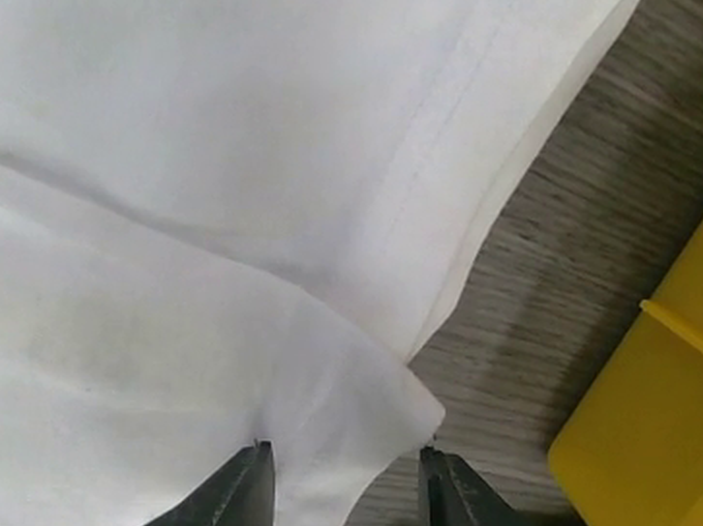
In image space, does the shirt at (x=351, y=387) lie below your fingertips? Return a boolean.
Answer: False
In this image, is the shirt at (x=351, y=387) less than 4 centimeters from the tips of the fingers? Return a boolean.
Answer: True
